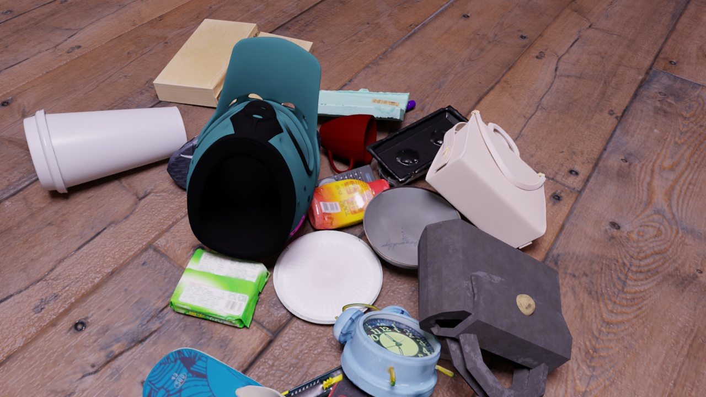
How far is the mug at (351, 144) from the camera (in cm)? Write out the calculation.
Edges: (344, 116), (344, 171)
Real size: about 9.6 cm
Size in the image = 171 - 116 = 55 px
Focal length: about 510 px
Distance from the camera = focal length * real size / size in the image = 510 * 9.6 / 55 = 89.0 cm
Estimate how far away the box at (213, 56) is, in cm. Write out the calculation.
Edges: (154, 85), (312, 43)
Real size: about 33.5 cm
Size in the image = sqrt((312 - 154)^2 + (85 - 43)^2) = 163 px
Distance from the camera = focal length * real size / size in the image = 510 * 33.5 / 163 = 104.8 cm
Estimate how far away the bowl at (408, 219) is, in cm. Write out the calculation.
Edges: (435, 192), (379, 256)
Real size: about 12.7 cm
Size in the image = sqrt((435 - 379)^2 + (256 - 192)^2) = 85 px
Distance from the camera = focal length * real size / size in the image = 510 * 12.7 / 85 = 76.2 cm
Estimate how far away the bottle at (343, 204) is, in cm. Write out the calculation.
Edges: (310, 206), (389, 187)
Real size: about 12.8 cm
Size in the image = sqrt((389 - 310)^2 + (206 - 187)^2) = 81 px
Distance from the camera = focal length * real size / size in the image = 510 * 12.8 / 81 = 80.6 cm
